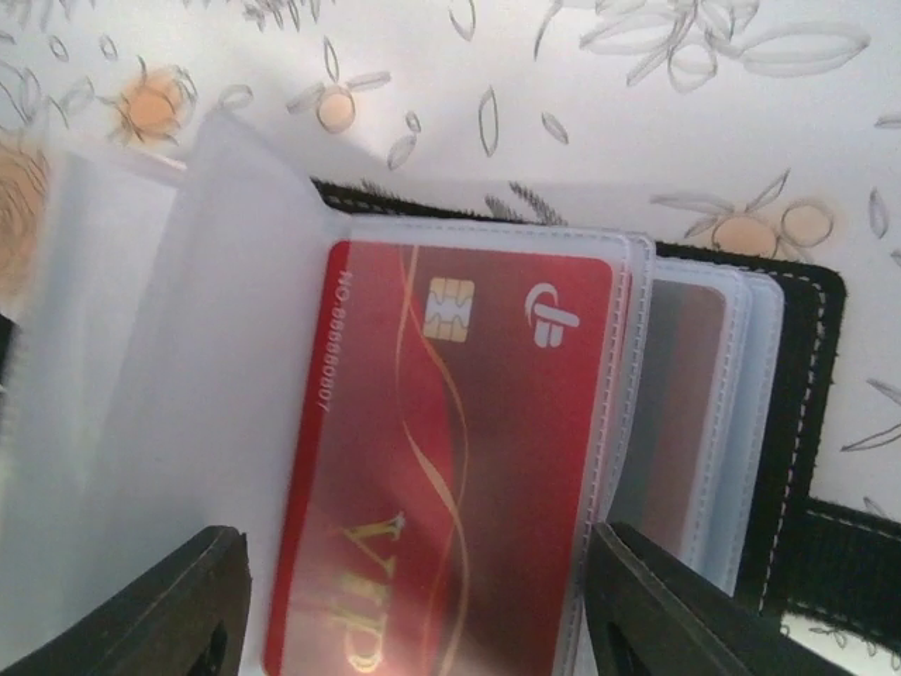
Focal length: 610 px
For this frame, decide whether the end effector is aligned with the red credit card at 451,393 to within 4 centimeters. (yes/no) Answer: Yes
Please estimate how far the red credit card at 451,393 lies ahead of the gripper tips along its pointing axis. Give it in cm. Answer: 1.8 centimeters
